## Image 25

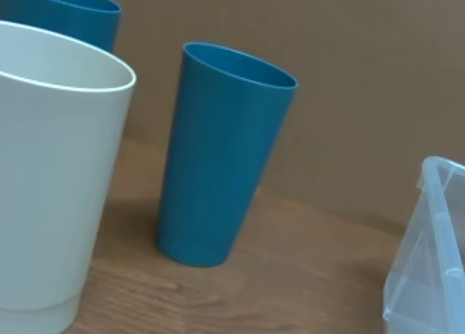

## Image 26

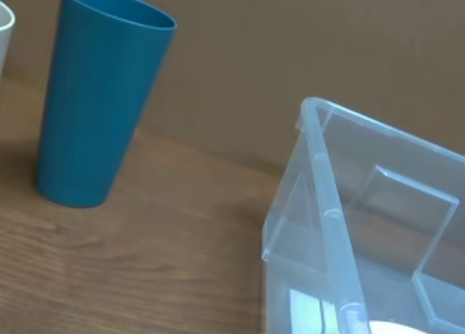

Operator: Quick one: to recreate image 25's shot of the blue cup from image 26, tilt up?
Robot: Yes.
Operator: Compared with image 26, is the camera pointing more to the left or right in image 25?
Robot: Left.
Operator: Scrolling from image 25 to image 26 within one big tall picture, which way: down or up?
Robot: Down.
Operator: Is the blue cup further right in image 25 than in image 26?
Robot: Yes.
